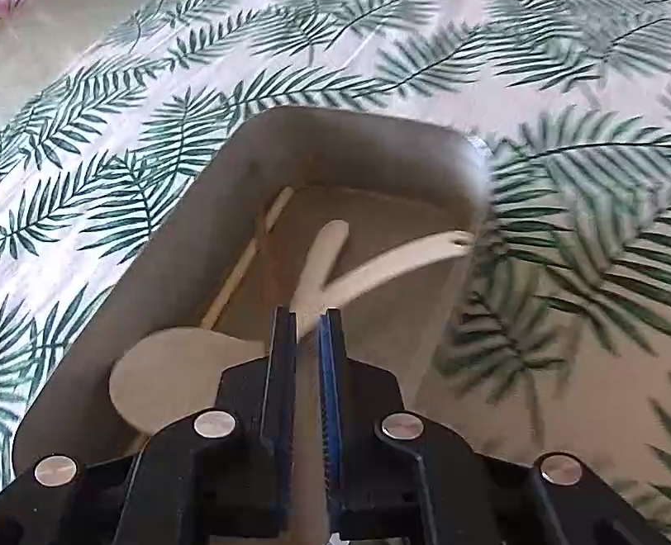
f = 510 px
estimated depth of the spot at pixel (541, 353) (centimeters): 20
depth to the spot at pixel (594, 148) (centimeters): 26
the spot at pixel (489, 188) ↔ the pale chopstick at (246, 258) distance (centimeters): 12
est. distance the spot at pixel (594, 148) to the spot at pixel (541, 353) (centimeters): 13
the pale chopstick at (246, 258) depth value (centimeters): 25
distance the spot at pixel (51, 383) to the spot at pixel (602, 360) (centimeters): 22
